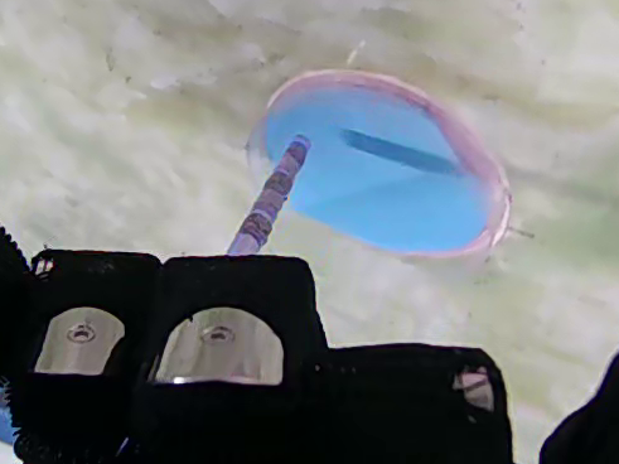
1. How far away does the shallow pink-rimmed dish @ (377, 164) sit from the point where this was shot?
The depth is 23.5 cm.
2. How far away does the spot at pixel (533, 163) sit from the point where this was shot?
The depth is 20.7 cm.
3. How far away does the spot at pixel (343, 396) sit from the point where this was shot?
The depth is 7.0 cm.
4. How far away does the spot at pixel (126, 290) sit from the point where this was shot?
The depth is 9.7 cm.
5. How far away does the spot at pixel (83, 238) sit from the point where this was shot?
The depth is 43.5 cm.
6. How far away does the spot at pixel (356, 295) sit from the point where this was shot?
The depth is 32.1 cm.
